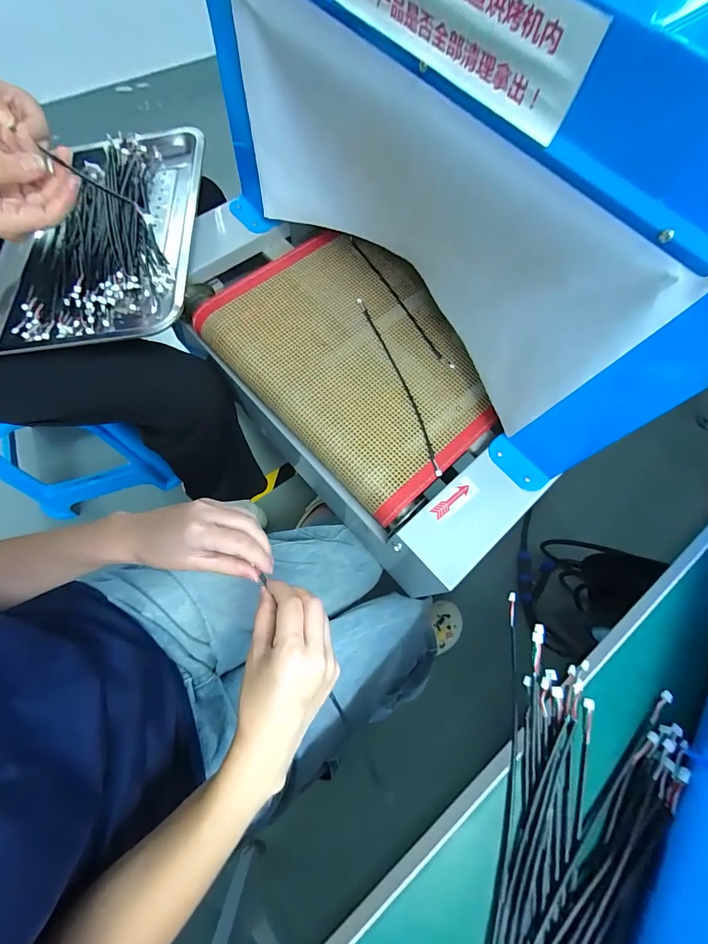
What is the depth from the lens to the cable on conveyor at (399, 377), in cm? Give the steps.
Edges: (362, 300), (441, 475)
Physical span across the line of sight ≈ 25.8 cm
Span in the image = sqrt((441 - 362)^2 + (475 - 300)^2) = 192 px
Focal length ≈ 390 px
Distance = focal length * physical span / span in the image = 390 * 25.8 / 192 = 52.4 cm
